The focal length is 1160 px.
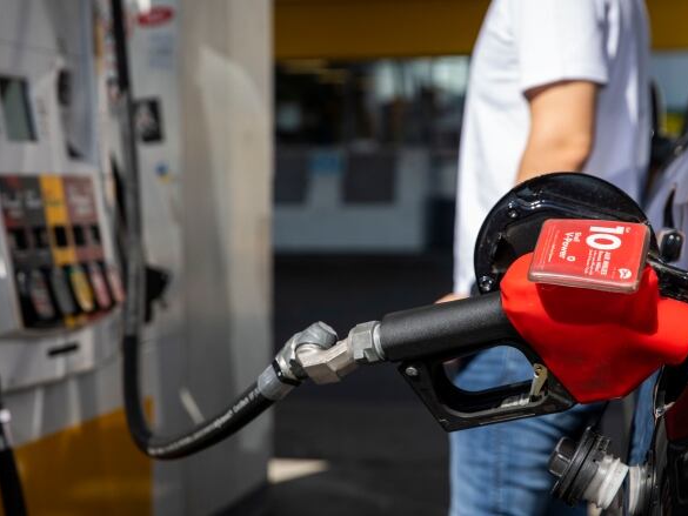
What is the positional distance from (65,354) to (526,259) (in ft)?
6.75

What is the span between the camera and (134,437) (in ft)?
8.15

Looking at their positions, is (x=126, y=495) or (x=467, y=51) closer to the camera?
(x=126, y=495)

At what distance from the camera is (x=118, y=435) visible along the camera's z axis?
3.43 metres

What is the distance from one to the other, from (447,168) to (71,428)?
13674 mm

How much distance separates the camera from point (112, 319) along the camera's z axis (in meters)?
3.19

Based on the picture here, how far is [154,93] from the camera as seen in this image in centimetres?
379

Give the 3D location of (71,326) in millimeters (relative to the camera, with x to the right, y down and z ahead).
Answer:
(-688, 172, 2938)

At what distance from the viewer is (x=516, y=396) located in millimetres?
1198

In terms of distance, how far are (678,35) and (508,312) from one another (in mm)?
8622

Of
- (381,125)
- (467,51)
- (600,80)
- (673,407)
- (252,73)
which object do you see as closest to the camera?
(673,407)

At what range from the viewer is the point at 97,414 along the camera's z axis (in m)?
3.28

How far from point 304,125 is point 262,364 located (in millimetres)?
12783

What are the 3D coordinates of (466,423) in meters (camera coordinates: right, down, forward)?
(0.13, 0.17, 1.19)

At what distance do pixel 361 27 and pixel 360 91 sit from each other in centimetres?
673

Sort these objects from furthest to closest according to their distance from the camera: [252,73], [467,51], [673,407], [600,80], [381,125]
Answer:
[381,125]
[467,51]
[252,73]
[600,80]
[673,407]

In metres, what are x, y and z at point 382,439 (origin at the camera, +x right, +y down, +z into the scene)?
(0.20, 0.95, 6.08)

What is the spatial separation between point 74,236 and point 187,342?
1.04 m

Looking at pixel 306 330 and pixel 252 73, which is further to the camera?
pixel 252 73

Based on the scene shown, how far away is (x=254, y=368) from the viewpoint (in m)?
4.60

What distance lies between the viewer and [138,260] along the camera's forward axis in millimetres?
3056

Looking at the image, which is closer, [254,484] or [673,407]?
[673,407]

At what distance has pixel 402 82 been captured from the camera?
16.7 meters
